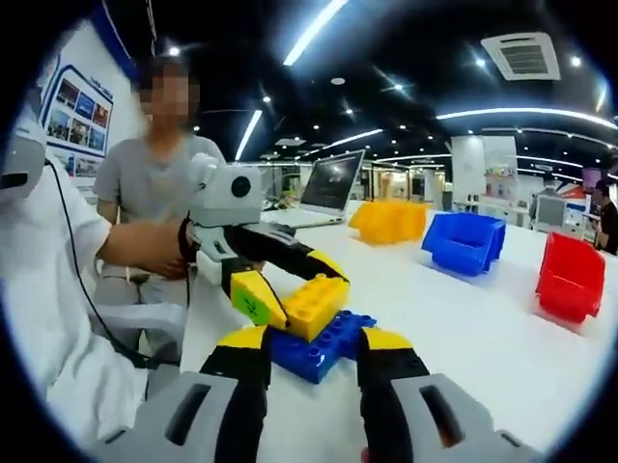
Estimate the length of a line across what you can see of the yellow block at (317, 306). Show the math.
True size ≈ 3.2 cm
Opposite edges: (299, 289), (332, 320)
Size in the image = √((332 − 299)² + (320 − 289)²) = 45 px
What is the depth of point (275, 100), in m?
3.330
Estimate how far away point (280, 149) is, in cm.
539.3
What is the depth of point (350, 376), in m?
0.111
